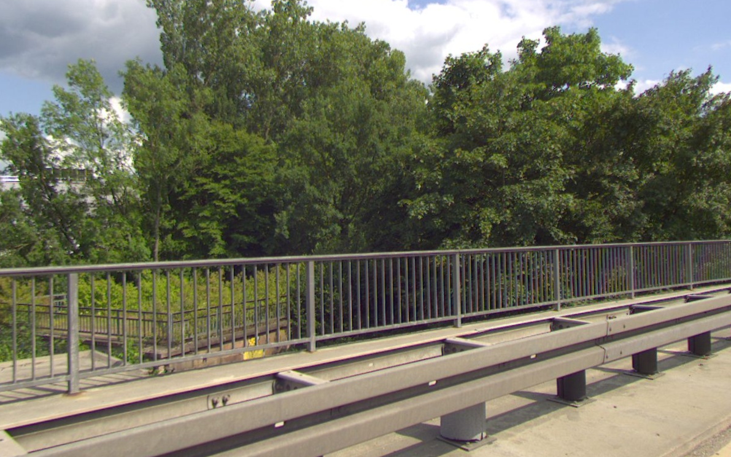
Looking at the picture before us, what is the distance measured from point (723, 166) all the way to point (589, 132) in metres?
3.91

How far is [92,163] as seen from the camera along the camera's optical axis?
30772 millimetres

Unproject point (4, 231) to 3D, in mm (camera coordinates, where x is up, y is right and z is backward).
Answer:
(-130, -17335, -28006)

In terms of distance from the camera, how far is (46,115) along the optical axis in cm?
2984

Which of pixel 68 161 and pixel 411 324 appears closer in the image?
pixel 411 324

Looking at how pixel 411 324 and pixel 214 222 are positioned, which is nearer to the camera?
pixel 411 324

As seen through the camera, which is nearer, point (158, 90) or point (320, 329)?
point (320, 329)

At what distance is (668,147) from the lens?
1988 cm

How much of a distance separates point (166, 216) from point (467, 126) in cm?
2309

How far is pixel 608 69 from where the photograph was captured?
24.5 m

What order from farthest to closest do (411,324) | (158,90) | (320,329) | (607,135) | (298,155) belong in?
(298,155), (158,90), (320,329), (411,324), (607,135)

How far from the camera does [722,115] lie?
18.3m

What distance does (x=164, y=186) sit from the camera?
113 feet

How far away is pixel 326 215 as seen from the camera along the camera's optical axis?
1340 inches

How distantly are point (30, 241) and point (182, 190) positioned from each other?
948cm

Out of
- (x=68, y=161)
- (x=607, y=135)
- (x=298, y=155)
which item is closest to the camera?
(x=607, y=135)

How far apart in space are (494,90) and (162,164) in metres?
23.7

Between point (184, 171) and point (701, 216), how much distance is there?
25417mm

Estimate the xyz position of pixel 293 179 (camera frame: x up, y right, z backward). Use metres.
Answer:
(2.70, -4.14, -34.47)

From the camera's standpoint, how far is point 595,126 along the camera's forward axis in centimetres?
2009

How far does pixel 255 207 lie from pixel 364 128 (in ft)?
26.0

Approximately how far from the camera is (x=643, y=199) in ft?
62.1

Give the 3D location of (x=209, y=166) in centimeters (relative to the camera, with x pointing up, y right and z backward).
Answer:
(373, -978, -3741)
